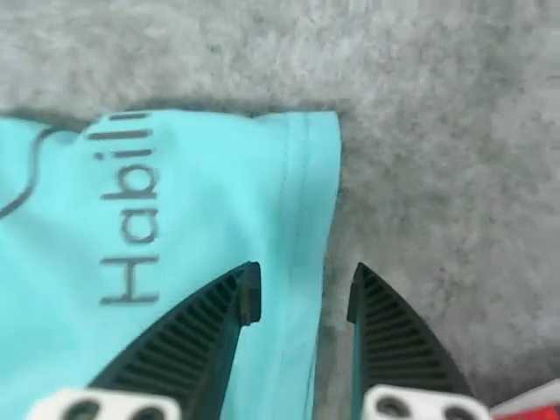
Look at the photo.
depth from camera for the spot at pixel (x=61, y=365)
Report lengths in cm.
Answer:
12.7 cm.
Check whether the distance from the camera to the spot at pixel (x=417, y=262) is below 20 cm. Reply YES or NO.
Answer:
YES.
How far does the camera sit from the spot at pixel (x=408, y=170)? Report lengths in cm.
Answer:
14.9 cm.
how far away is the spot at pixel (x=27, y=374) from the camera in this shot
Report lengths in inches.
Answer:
5.0 in.
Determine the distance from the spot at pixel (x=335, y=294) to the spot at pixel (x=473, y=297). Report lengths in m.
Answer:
0.058 m.
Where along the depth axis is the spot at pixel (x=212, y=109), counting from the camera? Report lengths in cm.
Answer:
14.0 cm.
